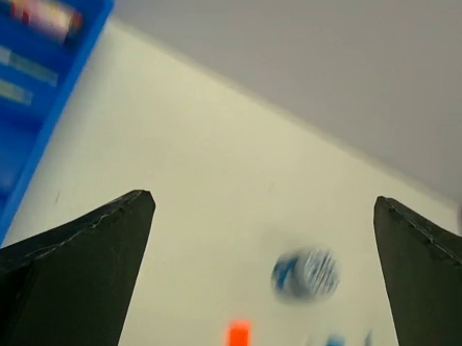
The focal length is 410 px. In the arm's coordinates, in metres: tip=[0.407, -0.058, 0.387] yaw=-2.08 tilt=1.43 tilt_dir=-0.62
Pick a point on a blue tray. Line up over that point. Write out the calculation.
Blue tray: pixel (2, 103)
Spot straight below the gripper: (43, 313)
Offset right in the picture ≈ -0.095 m
Offset up in the picture ≈ 0.178 m
Picture right, in the arm's axes = (cos(yaw), sin(yaw)) = (cos(-2.08), sin(-2.08)) = (-0.487, -0.873)
Picture up, in the arm's axes = (-sin(yaw), cos(yaw)) = (0.873, -0.487)
Move = offset right × picture right + offset up × picture up = -0.095 × (-0.487, -0.873) + 0.178 × (0.873, -0.487) = (0.202, -0.004) m
New position = tip + move = (0.407, -0.058) + (0.202, -0.004) = (0.609, -0.062) m
Distance to move = √(0.202² + (-0.004)²) = 0.202 m
Lined up already (within 0.02 m)? 0.202 ≥ 0.02, so no
